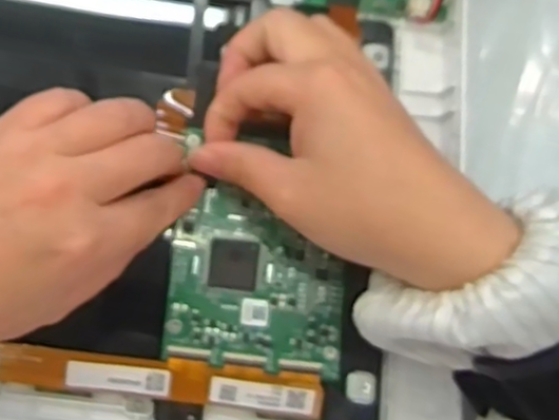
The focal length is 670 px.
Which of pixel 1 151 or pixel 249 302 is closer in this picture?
pixel 1 151

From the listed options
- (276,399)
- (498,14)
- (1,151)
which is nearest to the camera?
(1,151)

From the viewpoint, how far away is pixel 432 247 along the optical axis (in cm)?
22.6

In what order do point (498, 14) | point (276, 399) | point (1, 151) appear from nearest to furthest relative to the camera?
point (1, 151) → point (276, 399) → point (498, 14)

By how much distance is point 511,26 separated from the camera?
33.5 centimetres

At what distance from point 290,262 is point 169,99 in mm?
86

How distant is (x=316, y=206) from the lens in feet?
0.77

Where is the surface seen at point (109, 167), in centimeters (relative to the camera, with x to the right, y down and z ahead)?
(-5.8, -1.4, 22.3)

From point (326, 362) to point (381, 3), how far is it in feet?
0.52

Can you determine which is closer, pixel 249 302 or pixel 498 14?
pixel 249 302

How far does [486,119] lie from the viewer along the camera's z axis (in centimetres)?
32.7

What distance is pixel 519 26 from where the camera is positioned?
33.6cm

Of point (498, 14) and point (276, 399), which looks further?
point (498, 14)

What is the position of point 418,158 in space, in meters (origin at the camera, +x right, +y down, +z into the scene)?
(0.043, -0.017, 0.236)

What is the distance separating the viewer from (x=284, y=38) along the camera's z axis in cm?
26.5

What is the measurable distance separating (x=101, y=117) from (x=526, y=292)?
0.466ft

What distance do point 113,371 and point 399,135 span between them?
0.14 metres

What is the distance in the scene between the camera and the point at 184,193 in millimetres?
263

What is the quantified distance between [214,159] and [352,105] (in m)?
0.06

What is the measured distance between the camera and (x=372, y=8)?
31.3cm

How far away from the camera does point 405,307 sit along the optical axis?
240mm

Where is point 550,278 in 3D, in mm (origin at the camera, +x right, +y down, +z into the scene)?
(76, 19, 221)

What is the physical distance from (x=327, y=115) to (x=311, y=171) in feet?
0.07
